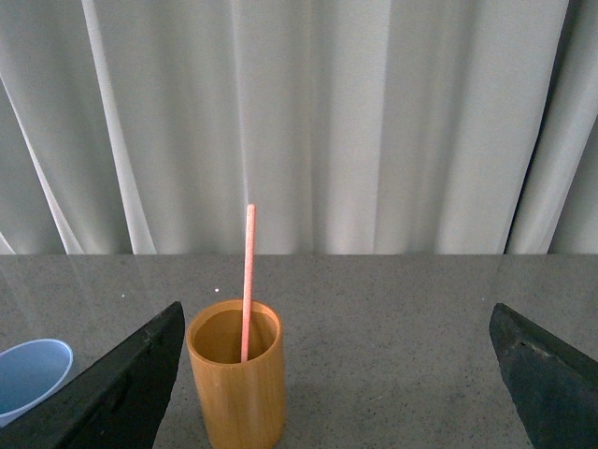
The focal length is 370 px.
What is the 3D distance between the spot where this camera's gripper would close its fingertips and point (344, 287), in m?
0.475

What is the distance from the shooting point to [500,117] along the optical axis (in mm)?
532

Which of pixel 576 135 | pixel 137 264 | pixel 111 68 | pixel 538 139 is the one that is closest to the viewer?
pixel 111 68

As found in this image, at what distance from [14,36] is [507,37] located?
2.095ft

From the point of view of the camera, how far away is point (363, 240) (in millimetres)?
636

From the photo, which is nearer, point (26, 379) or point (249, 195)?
point (26, 379)

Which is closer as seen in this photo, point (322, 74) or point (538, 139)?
point (322, 74)

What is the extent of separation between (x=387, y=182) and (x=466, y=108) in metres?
0.154

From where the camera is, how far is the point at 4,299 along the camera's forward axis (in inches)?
21.90

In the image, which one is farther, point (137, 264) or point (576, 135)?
point (137, 264)

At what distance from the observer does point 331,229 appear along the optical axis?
0.641 meters

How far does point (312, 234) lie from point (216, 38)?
0.342 meters

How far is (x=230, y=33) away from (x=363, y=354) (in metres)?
0.446

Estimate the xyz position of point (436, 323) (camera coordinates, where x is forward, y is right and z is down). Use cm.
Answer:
(49.7, 18.4, 12.6)

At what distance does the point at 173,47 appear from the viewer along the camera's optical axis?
50.5cm

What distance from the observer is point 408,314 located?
512mm

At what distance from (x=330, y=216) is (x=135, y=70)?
1.178 ft

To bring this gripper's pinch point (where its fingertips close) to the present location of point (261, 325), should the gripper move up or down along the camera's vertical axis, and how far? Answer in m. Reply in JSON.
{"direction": "down", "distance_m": 0.068}

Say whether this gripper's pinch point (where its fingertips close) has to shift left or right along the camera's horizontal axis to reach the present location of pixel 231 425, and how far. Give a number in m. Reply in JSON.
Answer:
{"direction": "left", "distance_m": 0.067}

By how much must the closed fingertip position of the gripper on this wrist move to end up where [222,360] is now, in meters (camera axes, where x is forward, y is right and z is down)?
(0.262, -0.083, 0.106)

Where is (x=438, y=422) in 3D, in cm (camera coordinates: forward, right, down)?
(37.6, 14.2, 19.7)

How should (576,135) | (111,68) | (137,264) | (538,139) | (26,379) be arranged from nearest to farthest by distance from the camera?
(26,379)
(111,68)
(576,135)
(538,139)
(137,264)

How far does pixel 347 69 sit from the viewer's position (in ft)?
1.663

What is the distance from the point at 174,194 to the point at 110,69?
19.9 cm

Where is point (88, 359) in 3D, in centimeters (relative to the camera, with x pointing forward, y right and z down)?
(45.5, -26.1, 16.1)

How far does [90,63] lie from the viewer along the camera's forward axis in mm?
528

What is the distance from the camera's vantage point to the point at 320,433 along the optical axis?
0.368 m
